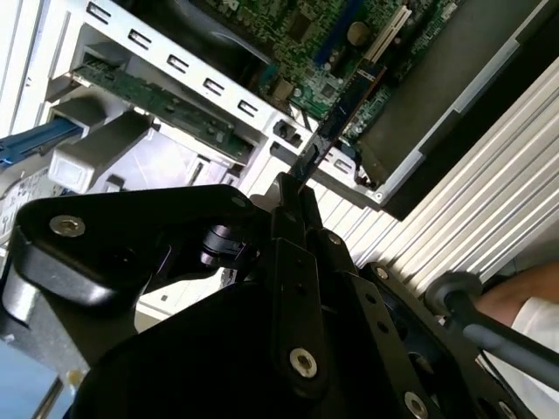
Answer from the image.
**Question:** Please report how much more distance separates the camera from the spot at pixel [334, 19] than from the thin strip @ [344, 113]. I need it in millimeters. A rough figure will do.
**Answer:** 176

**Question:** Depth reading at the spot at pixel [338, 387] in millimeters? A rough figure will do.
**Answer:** 69

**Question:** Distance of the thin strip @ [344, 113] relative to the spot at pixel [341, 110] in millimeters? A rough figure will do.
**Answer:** 3

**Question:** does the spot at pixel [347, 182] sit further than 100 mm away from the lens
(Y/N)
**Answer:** Y

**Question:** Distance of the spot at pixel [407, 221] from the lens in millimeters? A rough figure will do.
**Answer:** 435

